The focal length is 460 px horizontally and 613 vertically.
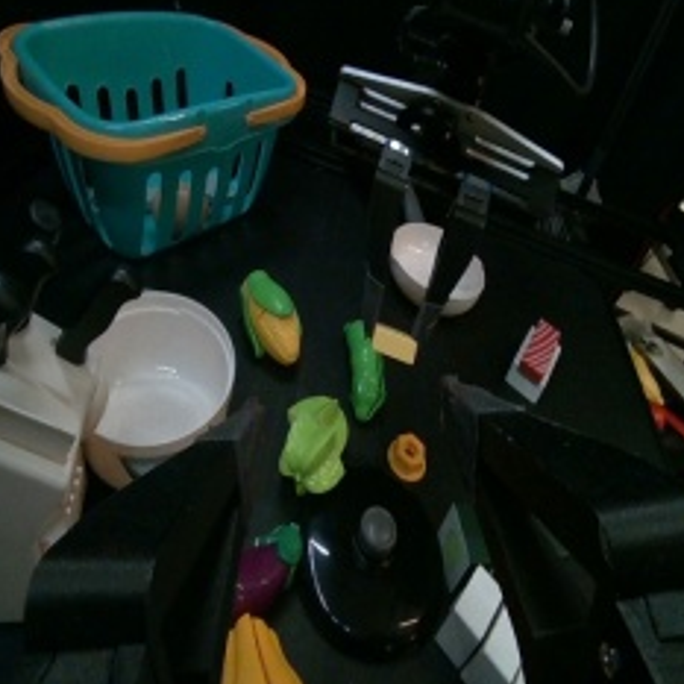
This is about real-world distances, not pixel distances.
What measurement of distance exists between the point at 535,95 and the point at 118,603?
841 millimetres

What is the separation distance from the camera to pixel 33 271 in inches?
7.88

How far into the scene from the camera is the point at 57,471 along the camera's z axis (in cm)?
21.7

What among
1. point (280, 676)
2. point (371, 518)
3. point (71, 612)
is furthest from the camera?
point (371, 518)

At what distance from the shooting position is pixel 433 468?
41.4 centimetres

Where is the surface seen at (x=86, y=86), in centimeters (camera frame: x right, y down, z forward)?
(-27.5, -20.7, 49.1)

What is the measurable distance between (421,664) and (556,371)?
32.6 cm

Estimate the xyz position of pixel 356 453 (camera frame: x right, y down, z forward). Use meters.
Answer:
(0.013, 0.074, 0.406)

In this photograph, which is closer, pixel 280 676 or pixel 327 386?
pixel 280 676

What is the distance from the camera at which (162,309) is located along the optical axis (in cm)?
39.0

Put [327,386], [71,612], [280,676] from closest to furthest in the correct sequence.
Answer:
[71,612]
[280,676]
[327,386]

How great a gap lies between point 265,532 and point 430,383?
0.695 ft

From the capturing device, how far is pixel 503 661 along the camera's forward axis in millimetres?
285

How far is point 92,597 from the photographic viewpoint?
6.9 cm

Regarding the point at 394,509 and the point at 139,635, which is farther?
the point at 394,509

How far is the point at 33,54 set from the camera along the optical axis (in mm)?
438

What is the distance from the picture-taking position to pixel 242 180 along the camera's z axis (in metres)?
0.516

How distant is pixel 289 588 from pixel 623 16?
761mm

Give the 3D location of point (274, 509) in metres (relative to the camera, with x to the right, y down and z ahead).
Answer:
(-0.053, 0.098, 0.359)

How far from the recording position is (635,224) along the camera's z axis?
744 mm

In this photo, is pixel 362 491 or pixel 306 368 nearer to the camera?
pixel 362 491

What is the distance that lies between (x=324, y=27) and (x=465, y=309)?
0.424 meters

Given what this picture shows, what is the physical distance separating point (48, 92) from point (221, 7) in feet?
1.341
